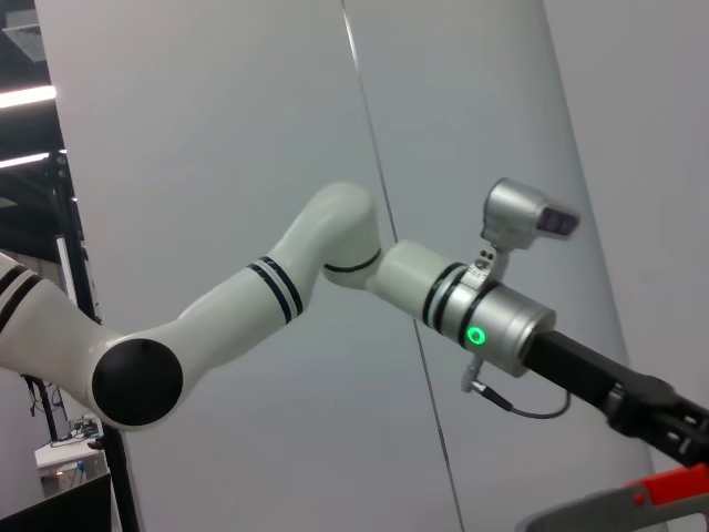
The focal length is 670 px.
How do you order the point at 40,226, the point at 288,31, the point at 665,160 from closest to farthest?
1. the point at 665,160
2. the point at 288,31
3. the point at 40,226

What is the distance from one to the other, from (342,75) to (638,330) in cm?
50.6

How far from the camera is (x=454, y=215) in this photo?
0.90 m

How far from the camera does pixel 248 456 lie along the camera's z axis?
865 millimetres

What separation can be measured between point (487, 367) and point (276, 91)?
1.521 feet

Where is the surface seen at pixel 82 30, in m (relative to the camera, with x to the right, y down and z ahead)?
(-0.372, -0.319, 0.903)

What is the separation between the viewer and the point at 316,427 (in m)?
0.87

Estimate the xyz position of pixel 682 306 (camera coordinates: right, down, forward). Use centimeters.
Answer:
(36.9, 4.2, 77.7)

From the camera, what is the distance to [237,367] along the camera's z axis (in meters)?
0.87

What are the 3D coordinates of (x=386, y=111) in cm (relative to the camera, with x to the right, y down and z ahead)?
(3.3, -21.4, 90.7)

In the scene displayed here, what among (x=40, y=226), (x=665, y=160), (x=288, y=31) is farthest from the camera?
(x=40, y=226)

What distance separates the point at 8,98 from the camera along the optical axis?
3884 millimetres

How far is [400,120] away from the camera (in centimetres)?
90.6

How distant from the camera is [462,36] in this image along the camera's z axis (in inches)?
35.99

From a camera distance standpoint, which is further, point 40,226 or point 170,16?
point 40,226

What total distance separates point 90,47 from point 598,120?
0.67m

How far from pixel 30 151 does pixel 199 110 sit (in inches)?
147.23

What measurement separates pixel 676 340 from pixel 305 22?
24.41 inches

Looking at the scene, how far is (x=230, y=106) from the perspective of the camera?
0.90 m

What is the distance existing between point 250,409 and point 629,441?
49.5 cm

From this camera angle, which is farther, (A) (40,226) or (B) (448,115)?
(A) (40,226)

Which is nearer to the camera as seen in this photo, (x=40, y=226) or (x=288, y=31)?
(x=288, y=31)

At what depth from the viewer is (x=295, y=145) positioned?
901mm
